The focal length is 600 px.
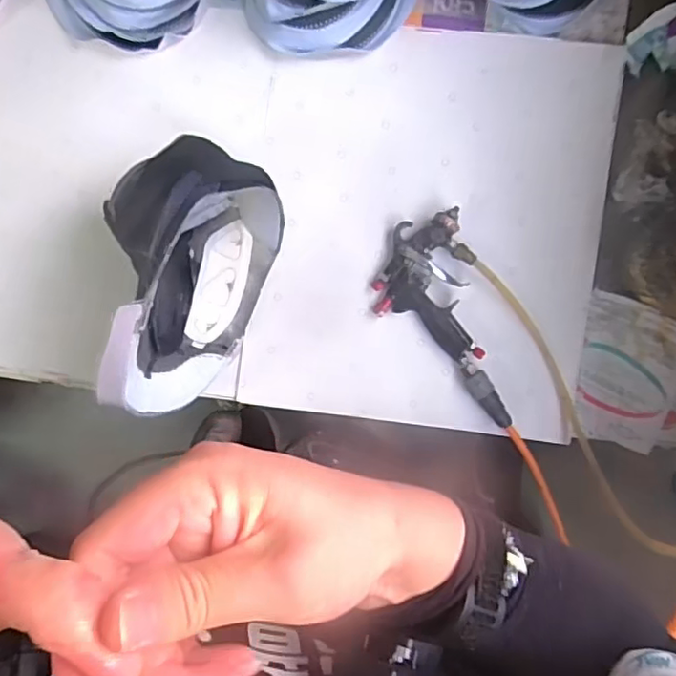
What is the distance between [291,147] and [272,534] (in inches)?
23.27

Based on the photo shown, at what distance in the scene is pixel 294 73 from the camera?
0.72 meters

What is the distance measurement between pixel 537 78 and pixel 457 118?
0.10 meters

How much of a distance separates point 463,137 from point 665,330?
12.40 inches

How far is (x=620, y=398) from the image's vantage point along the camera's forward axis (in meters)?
0.70

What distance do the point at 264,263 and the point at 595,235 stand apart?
394mm

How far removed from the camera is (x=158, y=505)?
0.20m

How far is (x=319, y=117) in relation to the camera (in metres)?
0.72

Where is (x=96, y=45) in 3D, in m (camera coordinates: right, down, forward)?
(-0.287, -0.348, 0.710)

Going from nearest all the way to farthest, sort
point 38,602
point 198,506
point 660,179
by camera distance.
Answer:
1. point 38,602
2. point 198,506
3. point 660,179

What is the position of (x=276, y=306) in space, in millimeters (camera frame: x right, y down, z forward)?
(-75, -38, 724)

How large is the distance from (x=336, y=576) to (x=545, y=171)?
0.62m

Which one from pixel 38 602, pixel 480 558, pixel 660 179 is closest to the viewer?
pixel 38 602

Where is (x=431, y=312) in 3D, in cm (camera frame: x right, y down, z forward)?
(11.0, -3.0, 70.2)

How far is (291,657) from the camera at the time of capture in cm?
32.1

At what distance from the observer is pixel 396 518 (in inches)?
9.65

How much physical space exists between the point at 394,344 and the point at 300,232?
0.577 feet

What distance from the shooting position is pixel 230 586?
19.7cm

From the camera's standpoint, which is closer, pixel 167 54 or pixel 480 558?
pixel 480 558

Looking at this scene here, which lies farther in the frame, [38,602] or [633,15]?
[633,15]

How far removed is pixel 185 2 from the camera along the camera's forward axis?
68.9 cm

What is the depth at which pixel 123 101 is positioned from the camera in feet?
2.34

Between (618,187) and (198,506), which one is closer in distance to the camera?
(198,506)
